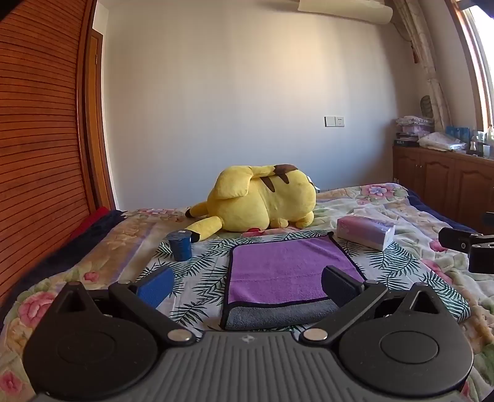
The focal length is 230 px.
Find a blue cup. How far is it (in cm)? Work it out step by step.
Position in the image: (181, 245)
Endpoints: (169, 246), (191, 245)
Size in pixels = sqrt((191 - 169)^2 + (246 - 245)^2) = 22 px
True size: about 5.7 cm
Distance = focal length * true size / size in pixels = 230 * 5.7 / 22 = 59.6 cm
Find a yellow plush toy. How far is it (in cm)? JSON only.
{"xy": [259, 201], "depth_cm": 77.3}
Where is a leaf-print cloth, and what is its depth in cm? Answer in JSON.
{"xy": [201, 269], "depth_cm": 53.5}
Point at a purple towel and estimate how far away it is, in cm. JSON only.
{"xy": [286, 272], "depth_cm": 48.1}
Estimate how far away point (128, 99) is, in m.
1.556
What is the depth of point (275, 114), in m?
1.656
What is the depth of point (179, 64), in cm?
149.8
